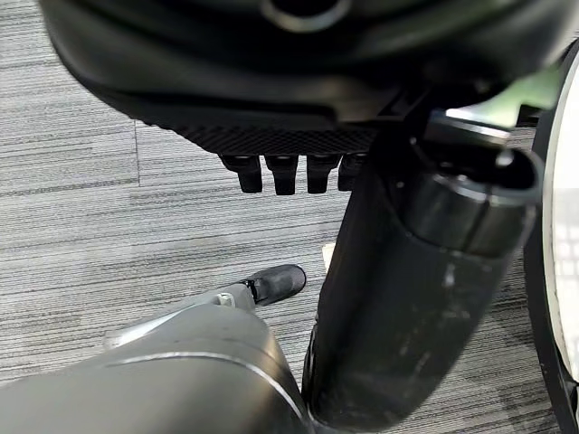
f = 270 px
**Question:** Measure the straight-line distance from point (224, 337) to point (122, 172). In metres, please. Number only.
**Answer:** 0.569

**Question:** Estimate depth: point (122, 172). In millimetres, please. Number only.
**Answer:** 552

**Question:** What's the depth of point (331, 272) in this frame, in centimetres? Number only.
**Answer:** 6.6

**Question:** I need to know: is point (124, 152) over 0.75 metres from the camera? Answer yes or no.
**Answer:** No.

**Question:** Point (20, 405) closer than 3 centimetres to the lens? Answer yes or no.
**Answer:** No.

